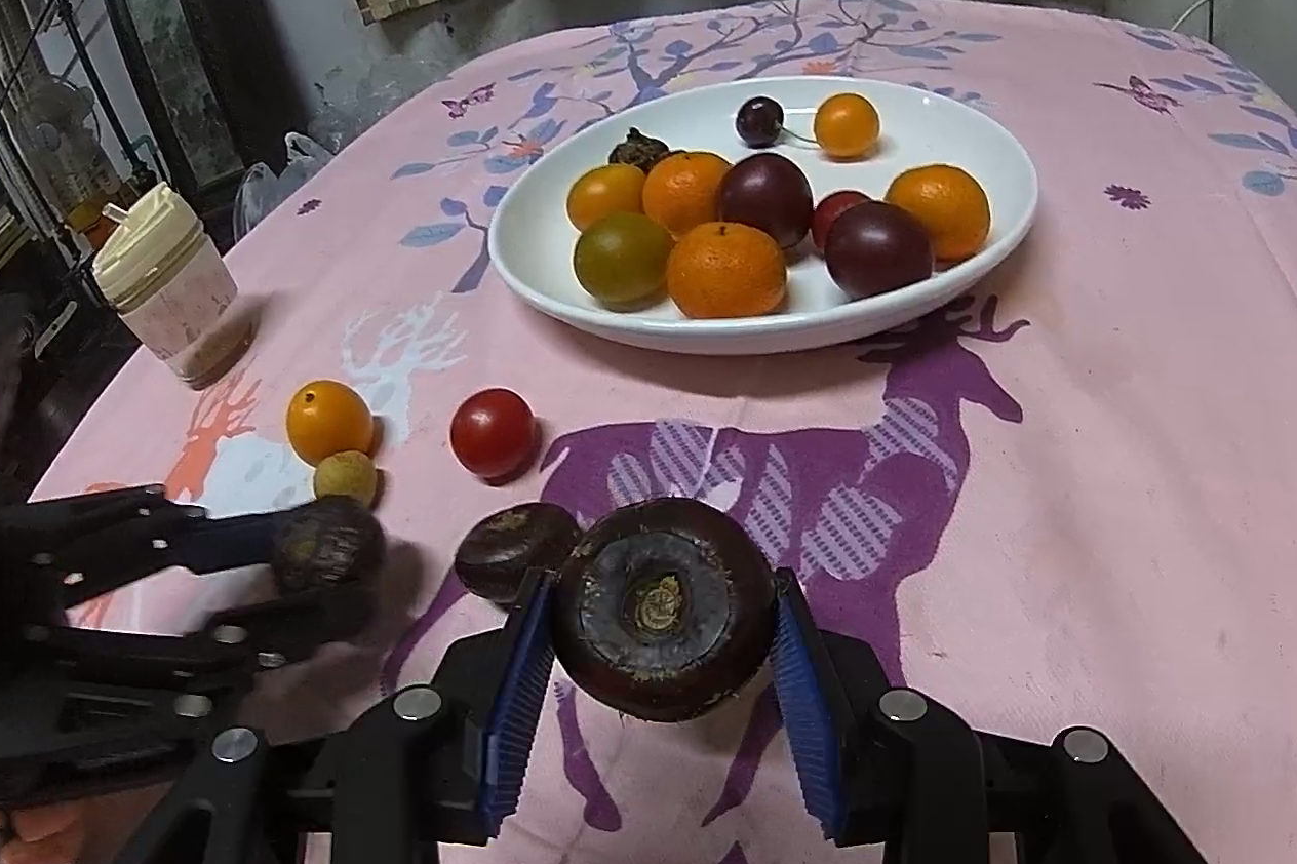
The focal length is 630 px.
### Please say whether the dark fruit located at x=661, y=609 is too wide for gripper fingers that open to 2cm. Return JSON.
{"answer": true}

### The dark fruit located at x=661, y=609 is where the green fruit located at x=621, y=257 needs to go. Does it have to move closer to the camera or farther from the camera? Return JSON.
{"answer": "closer"}

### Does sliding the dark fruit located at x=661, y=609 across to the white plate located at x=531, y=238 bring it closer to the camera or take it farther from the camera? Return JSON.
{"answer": "farther"}

